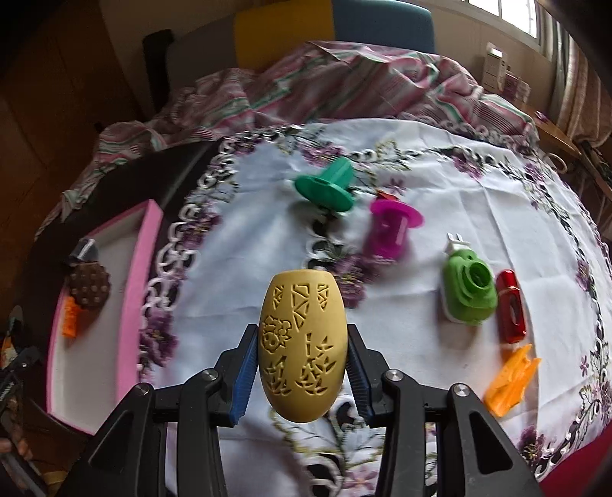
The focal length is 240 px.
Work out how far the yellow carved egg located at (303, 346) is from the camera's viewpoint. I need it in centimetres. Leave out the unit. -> 9.6
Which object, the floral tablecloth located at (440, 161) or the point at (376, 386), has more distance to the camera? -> floral tablecloth located at (440, 161)
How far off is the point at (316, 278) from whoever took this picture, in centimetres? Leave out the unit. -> 11.0
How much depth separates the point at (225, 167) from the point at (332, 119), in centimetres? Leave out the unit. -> 13.4
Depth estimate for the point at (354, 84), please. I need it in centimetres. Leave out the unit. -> 40.9
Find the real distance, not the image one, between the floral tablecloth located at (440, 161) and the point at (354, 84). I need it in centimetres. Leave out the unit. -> 30.3
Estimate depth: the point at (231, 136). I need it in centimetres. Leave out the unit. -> 39.1
